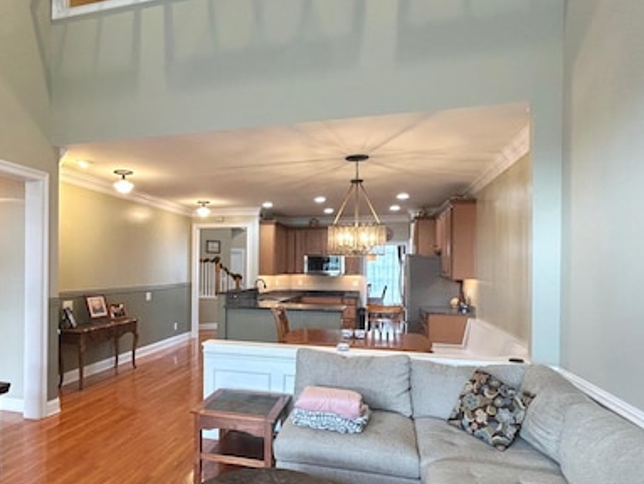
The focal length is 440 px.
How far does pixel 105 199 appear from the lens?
18.1 ft

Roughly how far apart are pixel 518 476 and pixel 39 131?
14.1 ft

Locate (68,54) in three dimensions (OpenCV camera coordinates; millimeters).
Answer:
(-2369, -1739, 3846)

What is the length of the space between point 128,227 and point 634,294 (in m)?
5.68

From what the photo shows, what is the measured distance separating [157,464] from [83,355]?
93.3 inches

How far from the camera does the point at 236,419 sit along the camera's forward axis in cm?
265

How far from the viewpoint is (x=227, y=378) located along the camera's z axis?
3.38m

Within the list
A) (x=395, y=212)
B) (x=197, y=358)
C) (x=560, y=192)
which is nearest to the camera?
(x=560, y=192)

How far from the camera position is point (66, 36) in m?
3.85

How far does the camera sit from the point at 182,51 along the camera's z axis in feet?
11.9

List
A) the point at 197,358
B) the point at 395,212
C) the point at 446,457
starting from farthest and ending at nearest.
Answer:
1. the point at 395,212
2. the point at 197,358
3. the point at 446,457

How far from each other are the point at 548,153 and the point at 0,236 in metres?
4.61

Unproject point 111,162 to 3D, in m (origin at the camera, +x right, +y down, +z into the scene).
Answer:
(-2.26, -0.85, 4.45)

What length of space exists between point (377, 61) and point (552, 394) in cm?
242

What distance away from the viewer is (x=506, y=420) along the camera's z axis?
259 cm

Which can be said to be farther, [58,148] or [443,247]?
[443,247]

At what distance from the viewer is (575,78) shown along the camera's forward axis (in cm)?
309

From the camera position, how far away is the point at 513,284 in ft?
13.6

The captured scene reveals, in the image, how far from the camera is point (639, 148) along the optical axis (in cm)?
233

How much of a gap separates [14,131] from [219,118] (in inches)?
70.0

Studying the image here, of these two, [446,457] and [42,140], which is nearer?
[446,457]

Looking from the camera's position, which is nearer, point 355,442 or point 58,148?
point 355,442

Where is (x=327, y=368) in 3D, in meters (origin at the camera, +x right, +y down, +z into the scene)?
(0.01, 0.87, 3.02)
